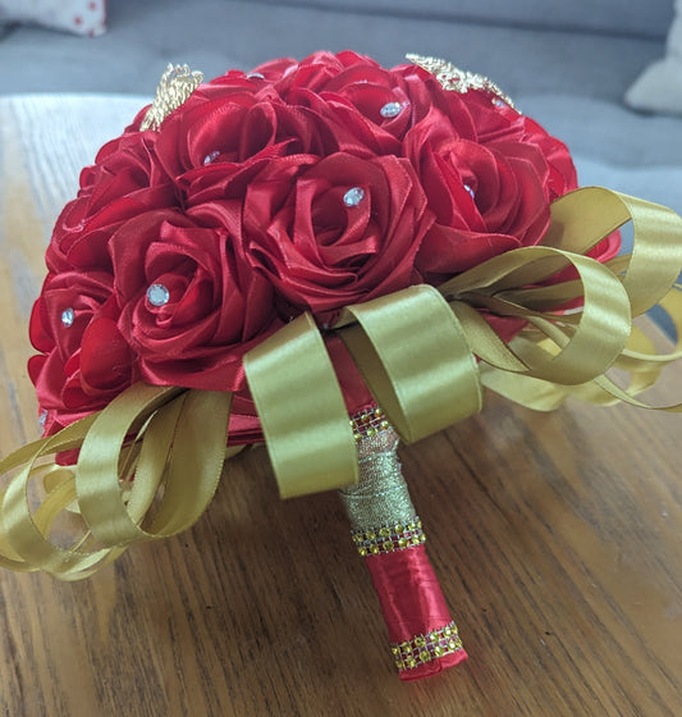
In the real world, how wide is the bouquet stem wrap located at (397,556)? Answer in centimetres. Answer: I'd estimate 2.3 cm.
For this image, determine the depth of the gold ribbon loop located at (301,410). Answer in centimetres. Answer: 38.6 cm from the camera.
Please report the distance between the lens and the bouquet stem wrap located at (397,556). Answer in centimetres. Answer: It's about 46.3 cm away.
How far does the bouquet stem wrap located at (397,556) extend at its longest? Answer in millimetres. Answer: around 104 mm
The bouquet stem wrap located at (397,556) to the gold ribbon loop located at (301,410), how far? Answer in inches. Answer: roughly 4.1 in
